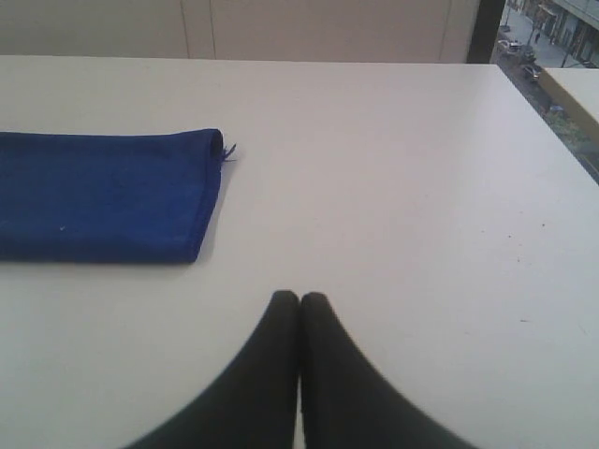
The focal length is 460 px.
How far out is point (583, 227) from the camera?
40.5cm

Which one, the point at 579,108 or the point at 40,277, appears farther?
the point at 579,108

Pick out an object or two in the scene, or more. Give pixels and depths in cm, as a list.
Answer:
- towel (103, 195): 40.3 cm

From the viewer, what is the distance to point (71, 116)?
21.38 inches

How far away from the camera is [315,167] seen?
0.472m

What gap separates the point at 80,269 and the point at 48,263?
1.07 inches

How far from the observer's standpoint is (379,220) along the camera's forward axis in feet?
1.331

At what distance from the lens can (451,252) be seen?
1.229 ft

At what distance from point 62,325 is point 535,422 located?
29.6 centimetres

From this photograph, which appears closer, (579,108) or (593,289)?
(593,289)

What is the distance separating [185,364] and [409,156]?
0.318 m

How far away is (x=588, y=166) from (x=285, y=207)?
0.331 meters

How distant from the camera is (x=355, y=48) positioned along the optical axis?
2.604ft

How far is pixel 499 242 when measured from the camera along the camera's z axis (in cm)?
38.6

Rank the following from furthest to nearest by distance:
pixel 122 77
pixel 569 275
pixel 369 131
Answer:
pixel 122 77 → pixel 369 131 → pixel 569 275

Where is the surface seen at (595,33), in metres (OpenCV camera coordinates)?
(1.571, -0.907, 2.450)

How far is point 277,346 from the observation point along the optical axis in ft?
0.287

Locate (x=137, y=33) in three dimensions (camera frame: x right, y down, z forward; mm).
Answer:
(-266, -285, 771)
